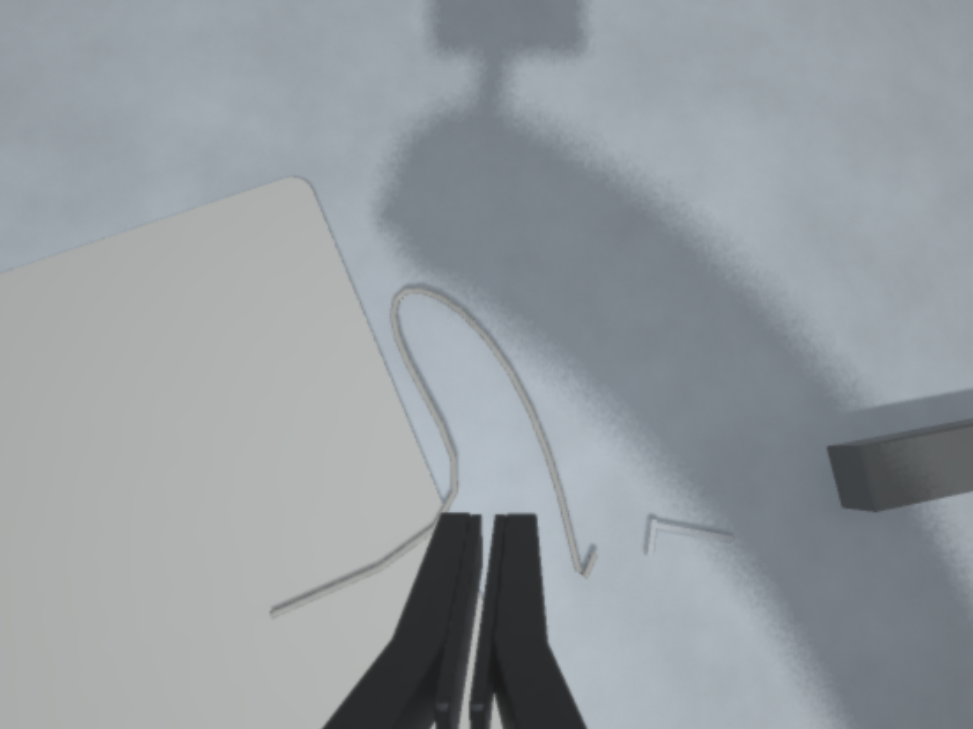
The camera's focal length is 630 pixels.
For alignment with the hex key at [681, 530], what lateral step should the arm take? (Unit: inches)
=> right by 3.0 in
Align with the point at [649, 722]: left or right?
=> right
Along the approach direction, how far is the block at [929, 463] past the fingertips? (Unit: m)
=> 0.179 m
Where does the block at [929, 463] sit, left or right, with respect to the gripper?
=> right
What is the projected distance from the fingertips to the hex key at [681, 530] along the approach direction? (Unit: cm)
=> 16.9 cm
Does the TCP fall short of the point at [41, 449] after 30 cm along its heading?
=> no
